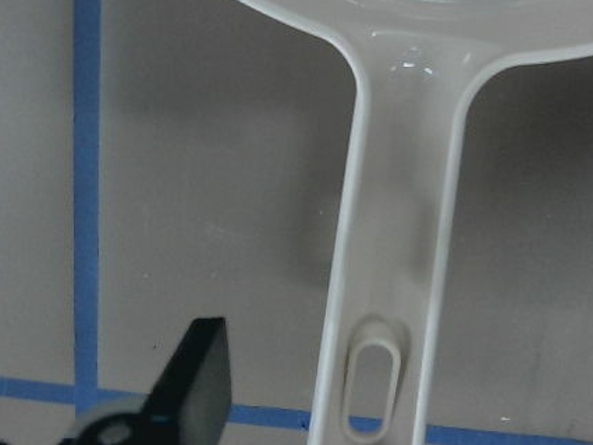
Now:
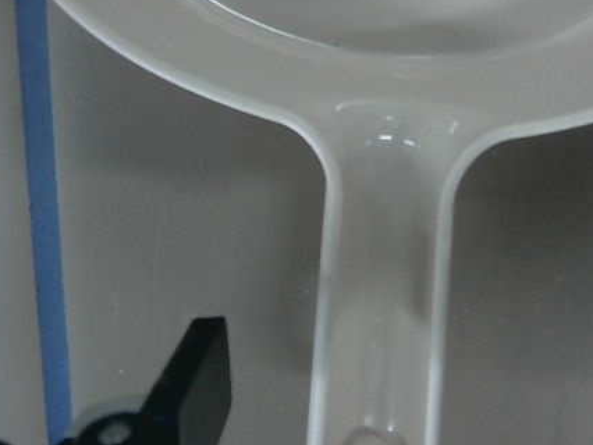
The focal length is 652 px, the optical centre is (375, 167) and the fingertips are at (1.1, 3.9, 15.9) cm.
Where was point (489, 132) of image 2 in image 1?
[499, 59]
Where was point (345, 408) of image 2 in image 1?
[362, 302]
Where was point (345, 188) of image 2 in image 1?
[373, 101]
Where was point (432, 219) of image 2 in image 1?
[445, 138]
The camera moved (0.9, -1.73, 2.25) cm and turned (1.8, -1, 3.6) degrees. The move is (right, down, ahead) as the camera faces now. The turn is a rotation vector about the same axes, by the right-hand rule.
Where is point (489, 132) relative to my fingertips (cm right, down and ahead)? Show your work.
Match in image 1: (499, 59)
Lens distortion: small
With the camera's turn undone = (499, 59) rotated by (-1.8, 1, -3.6) degrees = (504, 72)
Shift in y = 72 - 132 = -60 px
Pixels from centre = 72 - 167 = -95 px
Depth = (focal length * move down - pixels from centre * move ahead) / shift = (652 * (-1.73) - (-95) * 2.25) / (-60) = (-1127.96 - (-213.75)) / (-60) = -914.21 / (-60) = 15.2 cm
Right of the camera = (x - centre x) * depth / focal length = (489 - 375) * 15.2 / 652 = 2.7 cm
Down from the camera = (y - centre y) * depth / focal length = (132 - 167) * 15.2 / 652 = -0.8 cm
Offset = (right, down, depth) - fingertips = (2.7, -0.8, 15.2) - (1.1, 3.9, 15.9) = (1.6, -4.7, -0.7) cm
Would the fingertips close on that exact spot? no
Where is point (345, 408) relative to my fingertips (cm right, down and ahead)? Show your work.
Match in image 1: (362, 302)
Lens distortion: small
With the camera's turn undone = (362, 302) rotated by (-1.8, 1, -3.6) degrees = (383, 324)
Shift in y = 324 - 408 = -84 px
Pixels from centre = 324 - 167 = 157 px
Depth = (focal length * move down - pixels from centre * move ahead) / shift = (652 * (-1.73) - 157 * 2.25) / (-84) = (-1127.96 - 353.25) / (-84) = -1481.21 / (-84) = 17.6 cm
Right of the camera = (x - centre x) * depth / focal length = (345 - 375) * 17.6 / 652 = -0.8 cm
Down from the camera = (y - centre y) * depth / focal length = (408 - 167) * 17.6 / 652 = 6.5 cm
Offset = (right, down, depth) - fingertips = (-0.8, 6.5, 17.6) - (1.1, 3.9, 15.9) = (-1.9, 2.6, 1.7) cm
Would the fingertips close on that exact spot? no
